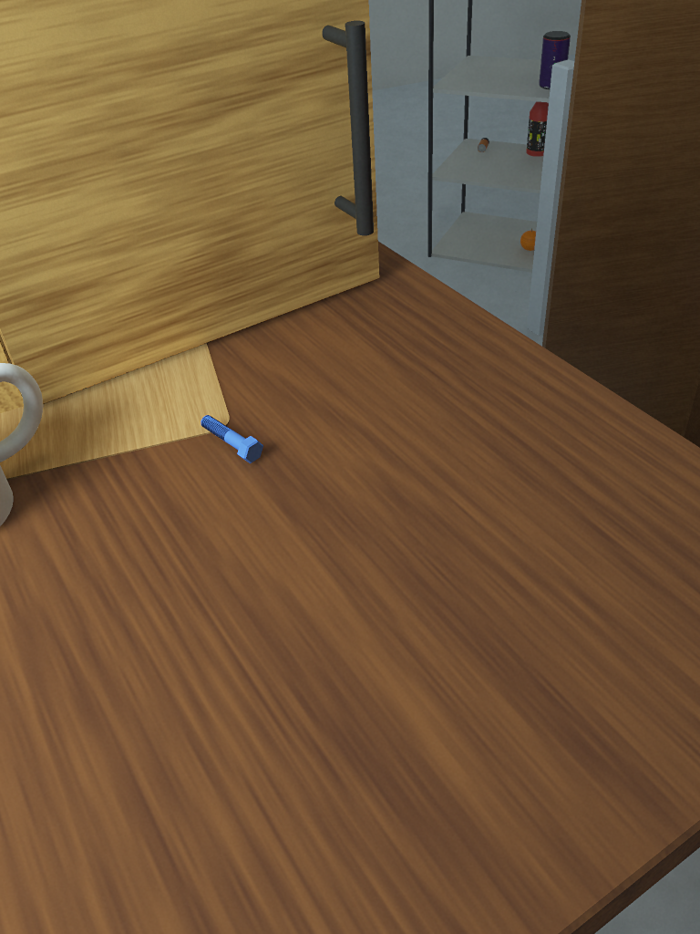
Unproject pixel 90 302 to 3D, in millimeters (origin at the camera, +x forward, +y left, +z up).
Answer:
(485, 153, 97)

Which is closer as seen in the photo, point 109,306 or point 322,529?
point 322,529

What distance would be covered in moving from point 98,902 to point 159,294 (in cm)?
34.1

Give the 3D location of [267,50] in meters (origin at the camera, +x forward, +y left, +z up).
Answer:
(0.461, 0.046, 0.234)

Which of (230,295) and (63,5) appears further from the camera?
(230,295)

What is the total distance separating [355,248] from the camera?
22.43 inches

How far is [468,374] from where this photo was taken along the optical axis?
508mm

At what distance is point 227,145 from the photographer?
0.478 meters

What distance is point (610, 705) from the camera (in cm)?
33.2

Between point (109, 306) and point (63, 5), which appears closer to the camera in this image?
point (63, 5)

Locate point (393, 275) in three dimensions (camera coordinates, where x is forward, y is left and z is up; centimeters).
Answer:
(60.6, -3.2, 14.2)

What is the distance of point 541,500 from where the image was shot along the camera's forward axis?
0.422 m

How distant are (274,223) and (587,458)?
0.245m

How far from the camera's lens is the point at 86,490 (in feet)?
1.471

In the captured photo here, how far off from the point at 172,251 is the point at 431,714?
0.315 m

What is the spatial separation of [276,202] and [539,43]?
3841mm

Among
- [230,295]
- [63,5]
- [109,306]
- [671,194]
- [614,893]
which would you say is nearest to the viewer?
[614,893]

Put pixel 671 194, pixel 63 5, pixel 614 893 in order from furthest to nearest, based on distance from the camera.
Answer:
pixel 671 194 > pixel 63 5 > pixel 614 893

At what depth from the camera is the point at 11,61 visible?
0.396 m

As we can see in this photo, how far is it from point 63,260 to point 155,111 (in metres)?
0.096

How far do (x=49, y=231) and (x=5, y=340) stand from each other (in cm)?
6.8

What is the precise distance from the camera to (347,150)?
0.524 meters

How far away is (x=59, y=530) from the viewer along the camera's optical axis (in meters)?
0.426
